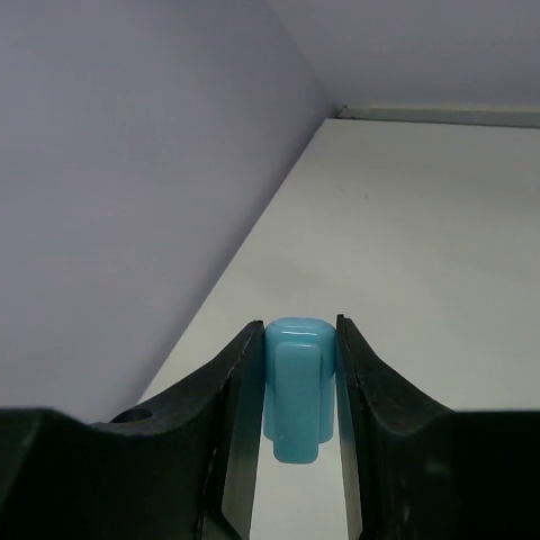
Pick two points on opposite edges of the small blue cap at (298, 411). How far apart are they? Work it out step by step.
Real size: about 4.8 cm
Opposite edges: (298, 463), (300, 319)
Apparent size = sqrt((300 - 298)^2 + (463 - 319)^2) = 144 px
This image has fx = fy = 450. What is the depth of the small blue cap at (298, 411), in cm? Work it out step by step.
Depth = focal length * real size / apparent size = 450 * 4.8 / 144 = 15.0 cm
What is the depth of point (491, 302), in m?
0.45
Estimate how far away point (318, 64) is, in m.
0.72
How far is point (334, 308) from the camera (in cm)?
55.2
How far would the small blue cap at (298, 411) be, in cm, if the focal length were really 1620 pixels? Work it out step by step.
Depth = focal length * real size / apparent size = 1620 * 4.8 / 144 = 54.0 cm
